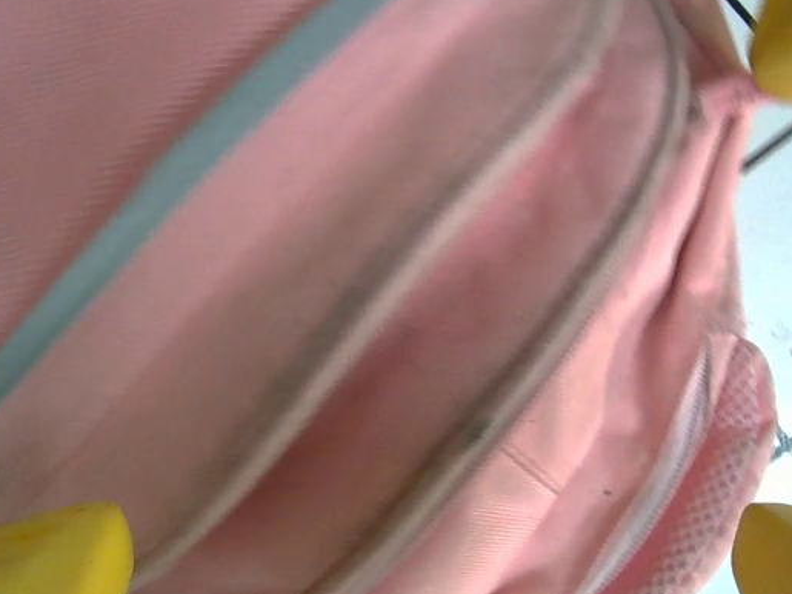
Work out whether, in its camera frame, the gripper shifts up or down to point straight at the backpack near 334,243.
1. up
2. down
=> 1
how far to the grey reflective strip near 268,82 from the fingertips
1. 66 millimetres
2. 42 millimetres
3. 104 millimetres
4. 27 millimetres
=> 3
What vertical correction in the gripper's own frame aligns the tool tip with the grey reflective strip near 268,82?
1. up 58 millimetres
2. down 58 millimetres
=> 1
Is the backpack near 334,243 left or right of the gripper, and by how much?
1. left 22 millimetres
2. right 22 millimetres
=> 1
